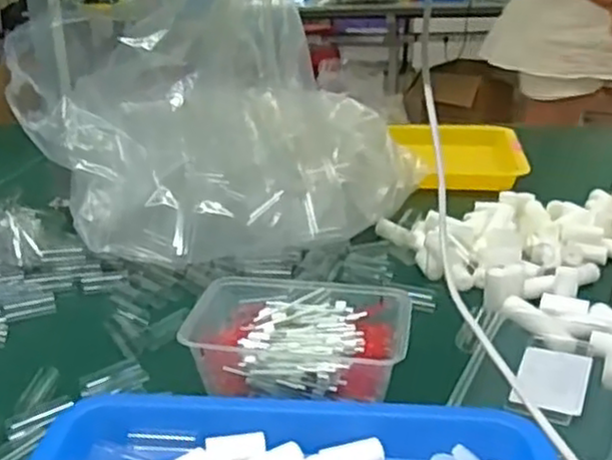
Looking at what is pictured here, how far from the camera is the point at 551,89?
2070 millimetres

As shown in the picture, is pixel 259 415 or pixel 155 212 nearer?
pixel 259 415

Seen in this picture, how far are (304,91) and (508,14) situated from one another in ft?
5.08

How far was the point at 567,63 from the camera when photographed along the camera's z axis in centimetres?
200.5

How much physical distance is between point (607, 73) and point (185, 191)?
1.57 metres

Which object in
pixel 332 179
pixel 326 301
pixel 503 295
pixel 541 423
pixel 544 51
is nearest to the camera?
pixel 541 423

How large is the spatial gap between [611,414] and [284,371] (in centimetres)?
23.4

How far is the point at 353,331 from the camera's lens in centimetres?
56.9

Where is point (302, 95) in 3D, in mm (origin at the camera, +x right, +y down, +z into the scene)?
(-4, -153, 822)

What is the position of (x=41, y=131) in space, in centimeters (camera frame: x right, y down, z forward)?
(-26.7, -9.9, 71.1)

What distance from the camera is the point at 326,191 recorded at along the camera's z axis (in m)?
0.77

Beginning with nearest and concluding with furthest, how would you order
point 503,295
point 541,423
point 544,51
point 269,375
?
point 541,423 < point 269,375 < point 503,295 < point 544,51

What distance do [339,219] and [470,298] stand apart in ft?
0.52

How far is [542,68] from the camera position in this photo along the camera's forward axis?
210.6cm

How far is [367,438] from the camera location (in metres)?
0.49

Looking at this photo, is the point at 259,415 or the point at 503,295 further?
the point at 503,295

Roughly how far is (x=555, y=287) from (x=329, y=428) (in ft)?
0.99

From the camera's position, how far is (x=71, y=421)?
1.626 ft

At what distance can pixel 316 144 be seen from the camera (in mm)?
821

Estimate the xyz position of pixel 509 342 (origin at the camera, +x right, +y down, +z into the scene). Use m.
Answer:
(0.169, 0.093, 0.616)

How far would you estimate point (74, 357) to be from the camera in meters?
0.61

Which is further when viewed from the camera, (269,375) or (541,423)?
(269,375)

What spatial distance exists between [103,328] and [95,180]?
0.17 m
